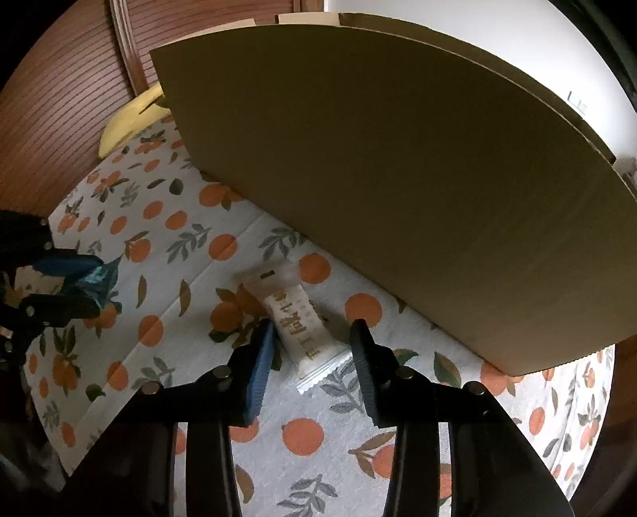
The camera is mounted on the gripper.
- camera range to the spot at pixel (235,334): 127 millimeters
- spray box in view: No
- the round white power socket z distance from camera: Not in view
- cardboard box in view: Yes
- white snack bar wrapper position in the image: (302,330)
